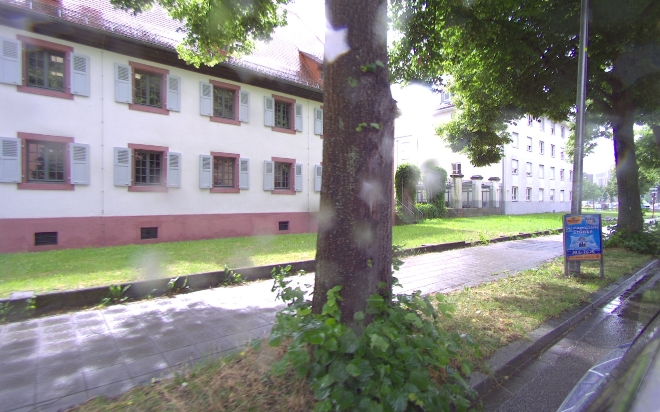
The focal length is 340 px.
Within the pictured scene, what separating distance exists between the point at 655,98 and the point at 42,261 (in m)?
16.0

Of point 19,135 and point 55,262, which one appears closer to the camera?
point 55,262

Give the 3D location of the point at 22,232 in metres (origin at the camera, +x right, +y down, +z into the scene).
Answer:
(-9.60, 0.94, 10.80)

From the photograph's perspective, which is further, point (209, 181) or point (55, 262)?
point (209, 181)

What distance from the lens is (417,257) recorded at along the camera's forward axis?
8.49 m

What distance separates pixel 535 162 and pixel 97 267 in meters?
42.2

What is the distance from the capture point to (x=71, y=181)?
11.6 m

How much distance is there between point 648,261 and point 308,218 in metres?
13.1

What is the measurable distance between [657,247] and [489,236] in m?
5.15

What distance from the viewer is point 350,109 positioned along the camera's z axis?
2.59m

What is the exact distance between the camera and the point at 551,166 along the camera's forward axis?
41254mm

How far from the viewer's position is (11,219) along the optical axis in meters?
10.7

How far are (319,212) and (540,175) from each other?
3249 centimetres

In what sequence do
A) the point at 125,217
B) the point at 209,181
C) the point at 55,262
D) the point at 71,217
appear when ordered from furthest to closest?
1. the point at 209,181
2. the point at 125,217
3. the point at 71,217
4. the point at 55,262

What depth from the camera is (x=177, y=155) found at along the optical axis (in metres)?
13.8

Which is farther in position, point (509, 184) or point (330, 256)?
point (509, 184)

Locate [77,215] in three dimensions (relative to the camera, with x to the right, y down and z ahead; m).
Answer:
(-8.55, 0.45, 11.79)

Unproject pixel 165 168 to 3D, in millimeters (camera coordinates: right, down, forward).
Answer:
(-6356, -1275, 13518)

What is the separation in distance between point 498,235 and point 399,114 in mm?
13477

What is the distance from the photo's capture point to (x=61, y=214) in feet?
37.7

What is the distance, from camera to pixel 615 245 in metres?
10.1

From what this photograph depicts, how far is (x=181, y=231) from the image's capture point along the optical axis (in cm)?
1388

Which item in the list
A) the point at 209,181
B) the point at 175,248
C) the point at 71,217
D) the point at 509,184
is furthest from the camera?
the point at 509,184
